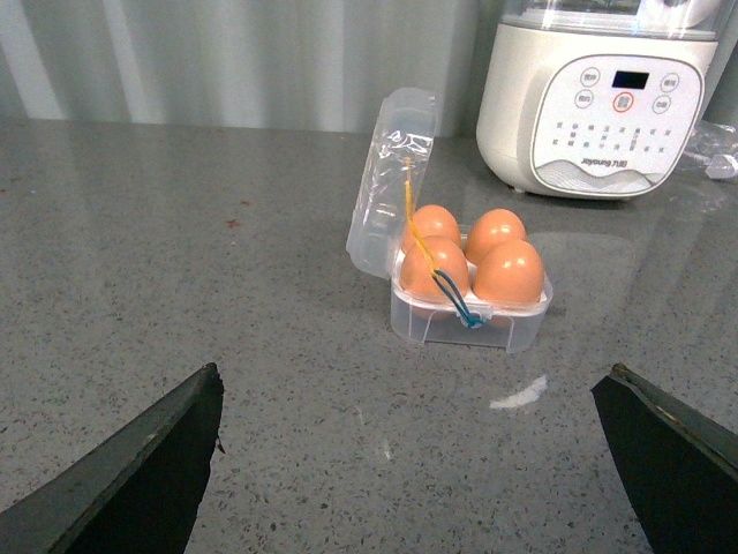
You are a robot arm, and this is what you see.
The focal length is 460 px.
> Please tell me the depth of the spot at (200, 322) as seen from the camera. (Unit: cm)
29.5 cm.
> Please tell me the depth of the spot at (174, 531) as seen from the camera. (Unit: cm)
8.1 cm.
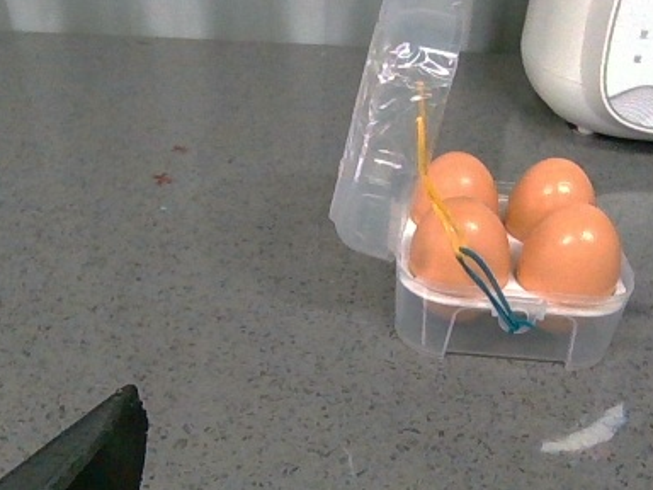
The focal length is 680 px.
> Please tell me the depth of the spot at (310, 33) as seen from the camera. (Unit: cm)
71.9 cm.
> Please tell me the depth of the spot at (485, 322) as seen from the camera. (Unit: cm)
26.9 cm.
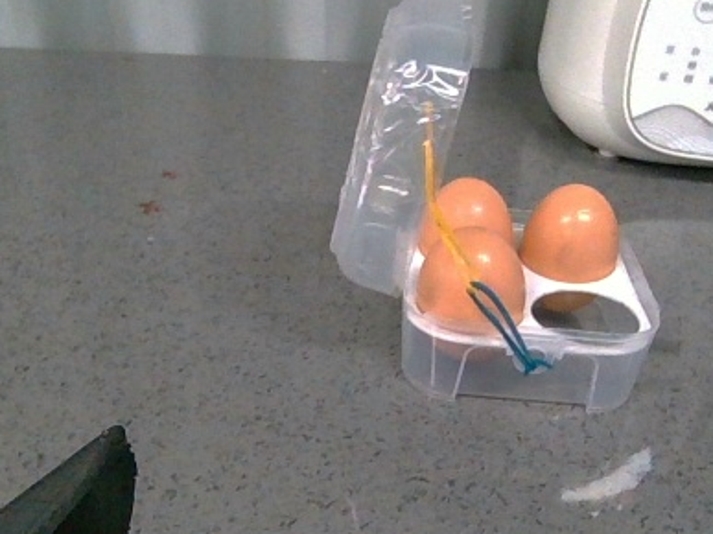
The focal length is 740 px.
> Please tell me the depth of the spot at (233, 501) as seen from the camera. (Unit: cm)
23.5 cm.
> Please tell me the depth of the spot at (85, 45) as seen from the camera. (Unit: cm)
72.7 cm.
